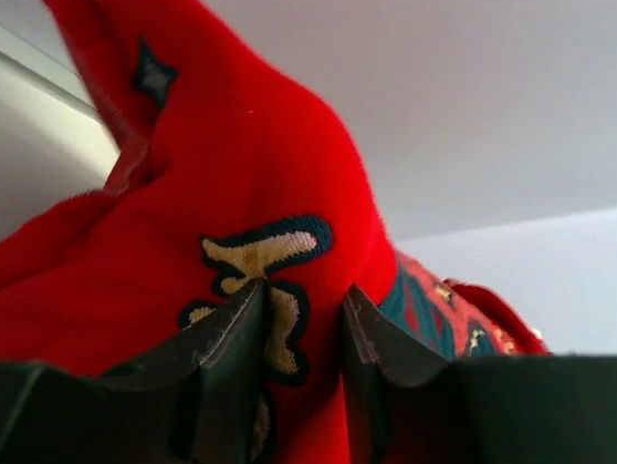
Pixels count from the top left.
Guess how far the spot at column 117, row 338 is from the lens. 5.1 in
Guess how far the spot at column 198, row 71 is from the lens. 5.0 in
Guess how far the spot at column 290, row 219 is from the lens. 4.7 in
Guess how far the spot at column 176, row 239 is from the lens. 5.2 in
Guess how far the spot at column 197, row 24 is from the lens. 4.9 in
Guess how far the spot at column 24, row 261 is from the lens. 5.9 in
